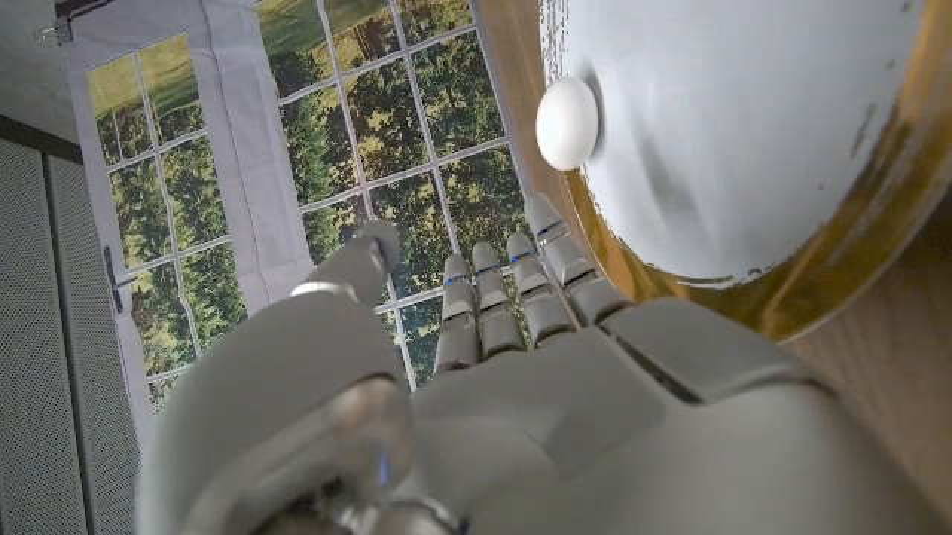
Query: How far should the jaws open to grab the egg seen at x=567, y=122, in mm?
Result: I'd estimate 42 millimetres.
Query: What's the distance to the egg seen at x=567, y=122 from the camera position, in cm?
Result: Roughly 22.5 centimetres from the viewpoint.
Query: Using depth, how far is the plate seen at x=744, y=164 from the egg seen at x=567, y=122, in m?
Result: They're about 0.120 metres apart.
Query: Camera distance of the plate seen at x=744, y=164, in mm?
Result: Looks like 126 millimetres.
